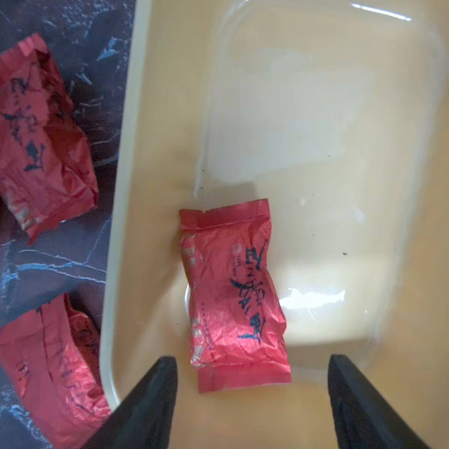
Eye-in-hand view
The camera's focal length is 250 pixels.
Query: In this image, how far are the gripper's fingertips from the red tea bag at (238, 354), in mm?
Result: 46 millimeters
